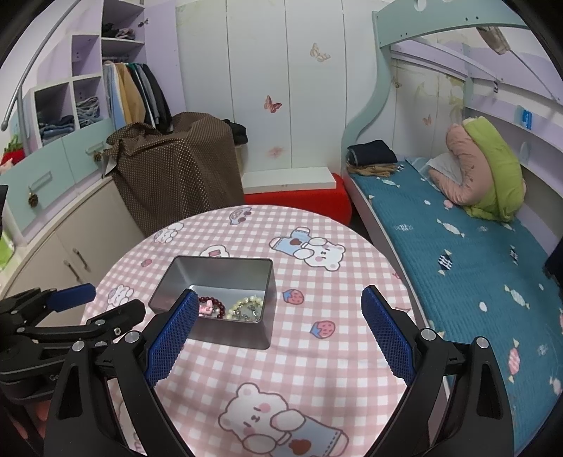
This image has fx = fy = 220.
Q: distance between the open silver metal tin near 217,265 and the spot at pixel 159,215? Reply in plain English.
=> ~874 mm
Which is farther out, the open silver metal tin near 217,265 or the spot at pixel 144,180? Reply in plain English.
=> The spot at pixel 144,180.
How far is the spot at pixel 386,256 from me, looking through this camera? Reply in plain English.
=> The depth is 875 mm.
